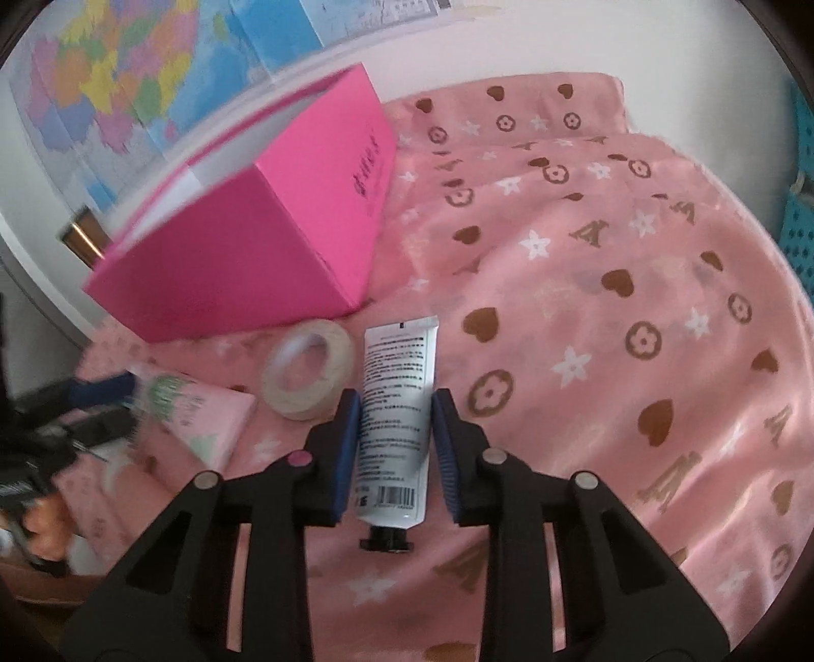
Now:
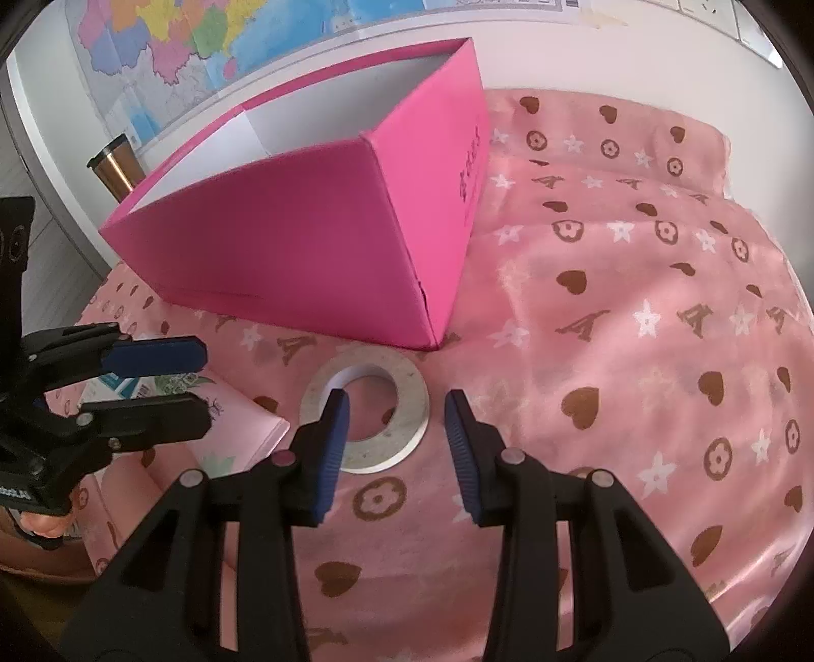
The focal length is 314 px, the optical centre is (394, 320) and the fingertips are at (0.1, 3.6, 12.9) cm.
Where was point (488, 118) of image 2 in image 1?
[389, 127]
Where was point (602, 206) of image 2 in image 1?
[495, 171]
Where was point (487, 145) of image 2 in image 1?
[392, 151]
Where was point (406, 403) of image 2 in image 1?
[334, 353]
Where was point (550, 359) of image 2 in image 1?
[442, 293]
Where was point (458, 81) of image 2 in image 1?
[342, 103]
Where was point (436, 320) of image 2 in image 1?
[350, 289]
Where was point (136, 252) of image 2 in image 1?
[115, 305]
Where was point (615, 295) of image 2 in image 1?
[503, 234]
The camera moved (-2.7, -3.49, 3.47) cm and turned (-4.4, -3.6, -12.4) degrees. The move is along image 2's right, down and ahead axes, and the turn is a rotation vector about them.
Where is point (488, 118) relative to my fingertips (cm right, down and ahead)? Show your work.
In image 1: (389, 127)
Lens distortion: too large to triangulate
Depth by eye ~ 24.2 cm
Right of the camera ~ 8.9 cm
Down from the camera ~ -19.0 cm
From the fingertips = (right, down, depth) - fingertips = (8.9, -19.0, 24.2) - (0.1, 3.6, 12.9) = (8.8, -22.6, 11.3) cm
Is that point where the fingertips would close? no
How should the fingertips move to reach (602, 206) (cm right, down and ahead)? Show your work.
In image 1: (495, 171)
Lens distortion: too large to triangulate
Depth by eye ~ 17.9 cm
Right of the camera ~ 15.0 cm
Down from the camera ~ -8.2 cm
From the fingertips = (right, down, depth) - fingertips = (15.0, -8.2, 17.9) - (0.1, 3.6, 12.9) = (14.9, -11.8, 5.0) cm
Is that point where the fingertips would close? no
